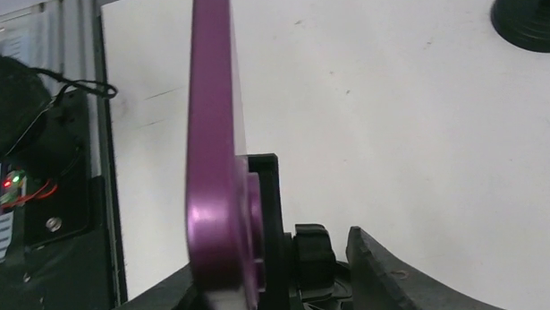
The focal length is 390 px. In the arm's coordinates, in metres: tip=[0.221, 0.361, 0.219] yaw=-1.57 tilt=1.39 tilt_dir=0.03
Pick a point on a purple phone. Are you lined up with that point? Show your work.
Purple phone: pixel (223, 200)
Going straight down, the gripper lands at: (292, 236)
Gap right in the picture ~ -0.001 m
Gap up in the picture ~ -0.026 m (measured parallel to the ground, though from here the point appears above the landing spot)
Picture right, in the arm's axes = (cos(yaw), sin(yaw)) = (cos(-1.57), sin(-1.57)) = (0.001, -1.000)
Picture up, in the arm's axes = (-sin(yaw), cos(yaw)) = (1.000, 0.001)
Move = gap right * picture right + gap up * picture up = -0.001 * (0.001, -1.000) + (-0.026) * (1.000, 0.001) = (-0.026, 0.001) m
Goal = tip + move = (0.221, 0.361) + (-0.026, 0.001) = (0.195, 0.362) m
Distance to move = sqrt((-0.026)**2 + 0.001**2) = 0.026 m
Lined up (within 0.02 m)? 0.026 >= 0.02, so no
